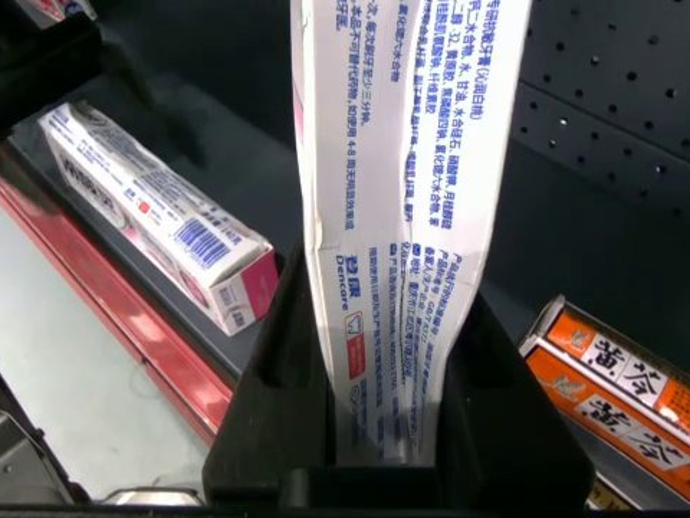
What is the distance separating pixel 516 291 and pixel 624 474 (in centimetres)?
12.4

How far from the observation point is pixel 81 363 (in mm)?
1321

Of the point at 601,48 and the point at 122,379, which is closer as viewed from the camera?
the point at 601,48

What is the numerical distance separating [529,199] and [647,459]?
0.194m

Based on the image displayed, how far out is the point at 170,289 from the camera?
0.326m

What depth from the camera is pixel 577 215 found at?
35.1 centimetres

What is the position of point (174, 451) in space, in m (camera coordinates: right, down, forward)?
(-0.434, 0.490, 1.191)

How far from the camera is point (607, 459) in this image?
0.810ft

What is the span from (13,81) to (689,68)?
1.369ft

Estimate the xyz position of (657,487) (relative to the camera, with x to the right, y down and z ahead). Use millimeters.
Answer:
(159, 116, 240)

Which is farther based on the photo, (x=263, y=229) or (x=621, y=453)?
(x=263, y=229)

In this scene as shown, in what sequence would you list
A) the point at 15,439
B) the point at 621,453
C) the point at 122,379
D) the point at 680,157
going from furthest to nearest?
the point at 122,379 → the point at 15,439 → the point at 680,157 → the point at 621,453

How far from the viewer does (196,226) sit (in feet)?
0.889

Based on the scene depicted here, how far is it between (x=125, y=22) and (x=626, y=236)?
534mm

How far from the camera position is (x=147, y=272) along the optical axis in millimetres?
336

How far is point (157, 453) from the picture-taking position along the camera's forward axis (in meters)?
1.189

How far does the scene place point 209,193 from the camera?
37.2 centimetres
